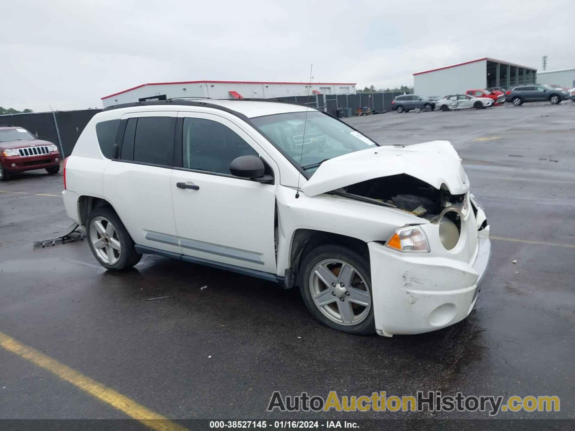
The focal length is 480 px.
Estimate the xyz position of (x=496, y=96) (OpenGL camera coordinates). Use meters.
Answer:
(17.96, 10.21, -41.66)

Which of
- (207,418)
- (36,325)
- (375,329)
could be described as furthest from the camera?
(36,325)

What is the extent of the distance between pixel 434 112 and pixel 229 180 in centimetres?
3790

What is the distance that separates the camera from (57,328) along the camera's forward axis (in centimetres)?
452

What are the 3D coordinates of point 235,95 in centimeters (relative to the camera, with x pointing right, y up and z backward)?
(-423, 968, -3919)

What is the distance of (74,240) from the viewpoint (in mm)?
7559

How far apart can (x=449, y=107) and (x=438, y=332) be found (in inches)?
1549

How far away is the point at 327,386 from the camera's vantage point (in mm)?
3328

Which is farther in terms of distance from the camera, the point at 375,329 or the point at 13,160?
the point at 13,160

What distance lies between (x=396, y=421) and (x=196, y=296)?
2629mm

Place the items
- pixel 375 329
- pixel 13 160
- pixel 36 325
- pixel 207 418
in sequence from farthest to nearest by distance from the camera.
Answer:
pixel 13 160 > pixel 36 325 > pixel 375 329 > pixel 207 418

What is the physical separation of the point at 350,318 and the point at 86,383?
2.06 m

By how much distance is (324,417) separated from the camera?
3059mm

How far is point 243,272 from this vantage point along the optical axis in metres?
4.50

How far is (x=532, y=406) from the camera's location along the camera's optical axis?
9.84ft

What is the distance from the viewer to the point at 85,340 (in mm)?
4242

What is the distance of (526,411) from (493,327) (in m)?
1.05

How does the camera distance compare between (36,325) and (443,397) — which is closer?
(443,397)

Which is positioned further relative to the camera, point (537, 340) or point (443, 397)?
point (537, 340)

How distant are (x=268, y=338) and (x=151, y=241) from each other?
1906 mm

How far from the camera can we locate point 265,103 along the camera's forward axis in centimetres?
519

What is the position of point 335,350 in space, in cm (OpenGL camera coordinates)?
(37, -105, -375)

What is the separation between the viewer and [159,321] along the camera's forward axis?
450 cm
